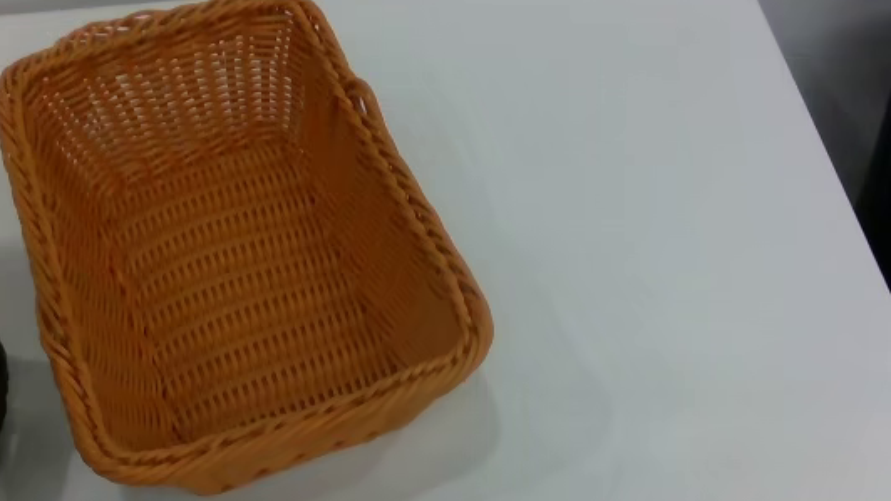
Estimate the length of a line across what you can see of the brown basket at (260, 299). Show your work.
True span ≈ 19.4 cm
Edges: (36, 300), (406, 169)
Apparent span = √((406 - 36)² + (300 - 169)²) = 393 px
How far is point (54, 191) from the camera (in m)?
0.554
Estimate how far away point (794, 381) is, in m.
0.542
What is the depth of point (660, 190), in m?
0.619
